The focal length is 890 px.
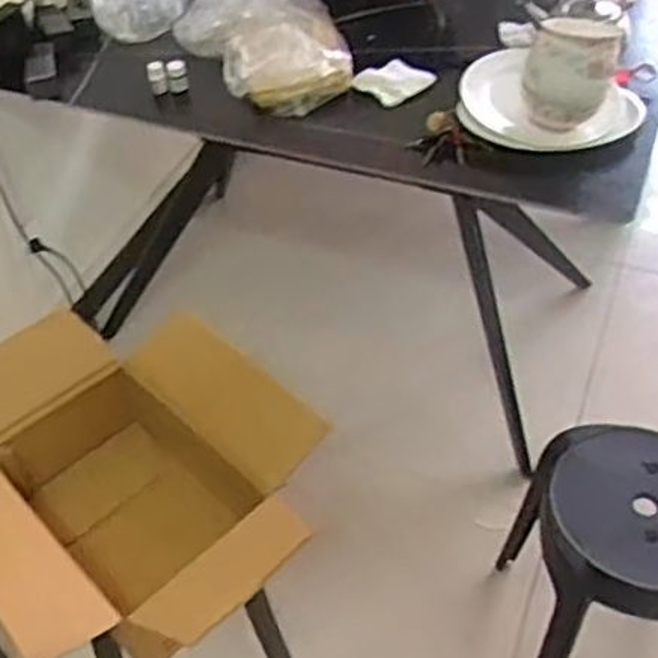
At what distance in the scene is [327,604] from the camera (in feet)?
5.200

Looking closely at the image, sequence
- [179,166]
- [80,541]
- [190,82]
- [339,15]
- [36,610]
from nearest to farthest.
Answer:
[36,610] < [80,541] < [190,82] < [339,15] < [179,166]

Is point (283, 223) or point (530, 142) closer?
point (530, 142)

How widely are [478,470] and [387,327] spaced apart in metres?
0.319

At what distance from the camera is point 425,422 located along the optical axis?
5.691ft

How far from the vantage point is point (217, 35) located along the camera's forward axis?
1.614 meters

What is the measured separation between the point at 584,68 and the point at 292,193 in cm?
66.2

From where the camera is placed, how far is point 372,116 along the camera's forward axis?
149.7 cm

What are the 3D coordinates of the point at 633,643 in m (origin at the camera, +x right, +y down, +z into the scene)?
(0.503, 0.520, 1.548)

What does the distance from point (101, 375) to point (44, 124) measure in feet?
2.164

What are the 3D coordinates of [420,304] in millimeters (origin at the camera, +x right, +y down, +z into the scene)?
(179, -48, 1762)

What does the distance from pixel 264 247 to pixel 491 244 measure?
19.24 inches

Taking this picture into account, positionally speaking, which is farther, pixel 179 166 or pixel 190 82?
pixel 179 166

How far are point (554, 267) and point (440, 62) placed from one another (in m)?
0.604

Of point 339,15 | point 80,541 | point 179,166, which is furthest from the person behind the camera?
point 179,166

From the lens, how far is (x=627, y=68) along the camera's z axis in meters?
1.478

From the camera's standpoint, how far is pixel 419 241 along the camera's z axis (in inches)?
68.42

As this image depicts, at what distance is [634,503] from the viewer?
1.282 metres

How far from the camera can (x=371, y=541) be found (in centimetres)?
163.7

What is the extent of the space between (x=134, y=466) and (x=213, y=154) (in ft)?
2.706

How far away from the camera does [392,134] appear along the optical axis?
149.2cm

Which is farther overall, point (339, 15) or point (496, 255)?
point (496, 255)

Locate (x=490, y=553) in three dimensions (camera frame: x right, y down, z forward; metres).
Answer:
(0.284, 0.397, 1.631)
